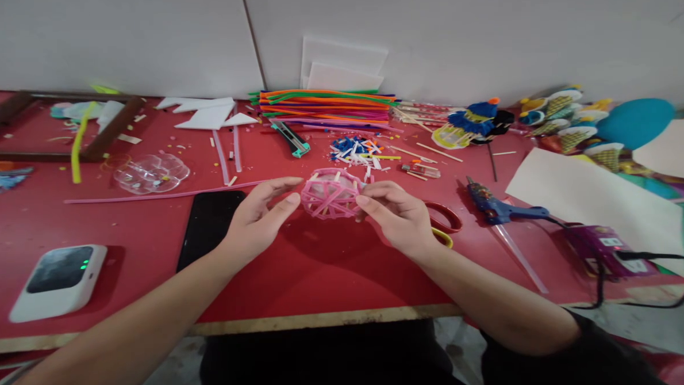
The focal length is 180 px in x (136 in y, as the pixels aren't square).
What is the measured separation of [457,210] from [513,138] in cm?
34.7

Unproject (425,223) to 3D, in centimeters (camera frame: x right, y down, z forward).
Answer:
(9.5, 4.8, 22.1)

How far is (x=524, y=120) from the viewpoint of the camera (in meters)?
0.516

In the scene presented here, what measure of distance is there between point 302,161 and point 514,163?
0.479 metres

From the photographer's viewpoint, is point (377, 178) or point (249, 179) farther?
point (377, 178)

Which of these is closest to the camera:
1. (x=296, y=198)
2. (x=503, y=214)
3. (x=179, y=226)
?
(x=296, y=198)

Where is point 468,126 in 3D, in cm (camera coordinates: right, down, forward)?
(24.4, -17.1, 38.2)

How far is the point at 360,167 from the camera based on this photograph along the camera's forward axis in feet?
1.200

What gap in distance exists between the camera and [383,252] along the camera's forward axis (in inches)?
11.06

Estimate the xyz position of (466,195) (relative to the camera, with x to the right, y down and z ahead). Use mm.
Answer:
(232, 7, 369)

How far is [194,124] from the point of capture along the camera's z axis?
1.151 feet

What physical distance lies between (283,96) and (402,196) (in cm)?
38.8

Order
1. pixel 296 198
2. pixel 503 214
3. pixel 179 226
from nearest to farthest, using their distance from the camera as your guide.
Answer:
pixel 296 198 < pixel 179 226 < pixel 503 214

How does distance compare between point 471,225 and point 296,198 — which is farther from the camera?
point 471,225

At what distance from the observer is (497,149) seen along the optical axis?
18.61 inches

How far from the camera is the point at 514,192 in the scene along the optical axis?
0.399m

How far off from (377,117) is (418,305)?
1.599 ft

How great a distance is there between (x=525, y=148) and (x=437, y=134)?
0.232 m

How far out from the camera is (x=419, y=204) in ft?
0.713

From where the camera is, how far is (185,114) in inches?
14.49

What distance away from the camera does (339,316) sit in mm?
229

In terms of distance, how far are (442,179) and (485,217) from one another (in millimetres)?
113
